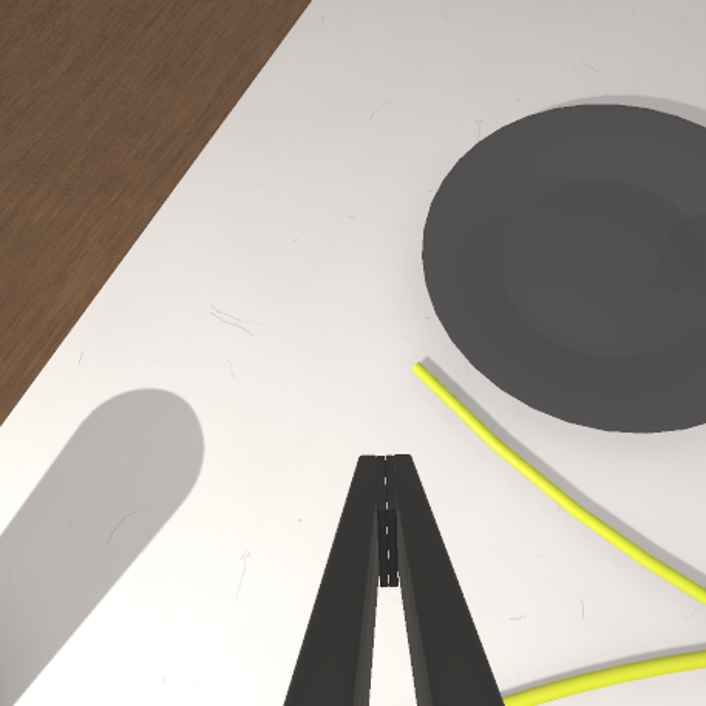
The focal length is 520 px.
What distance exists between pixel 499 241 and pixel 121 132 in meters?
1.46

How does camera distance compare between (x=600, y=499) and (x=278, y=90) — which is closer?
(x=600, y=499)

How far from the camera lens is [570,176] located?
30.0 cm

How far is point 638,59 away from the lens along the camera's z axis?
333 millimetres

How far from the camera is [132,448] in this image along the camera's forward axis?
10.96 inches

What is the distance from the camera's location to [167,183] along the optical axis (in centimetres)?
137.0

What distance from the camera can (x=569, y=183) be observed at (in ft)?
0.98

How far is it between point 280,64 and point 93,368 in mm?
239

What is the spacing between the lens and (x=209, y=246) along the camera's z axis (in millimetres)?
321

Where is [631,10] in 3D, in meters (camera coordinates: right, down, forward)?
(0.188, -0.231, 0.349)

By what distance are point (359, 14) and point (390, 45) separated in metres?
0.04

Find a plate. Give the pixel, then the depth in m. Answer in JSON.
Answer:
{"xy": [620, 268], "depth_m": 0.275}

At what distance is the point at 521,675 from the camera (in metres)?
0.21

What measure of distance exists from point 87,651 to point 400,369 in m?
0.20

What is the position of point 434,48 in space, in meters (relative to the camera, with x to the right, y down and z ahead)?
(0.056, -0.206, 0.359)

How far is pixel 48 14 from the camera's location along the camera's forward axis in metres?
1.69
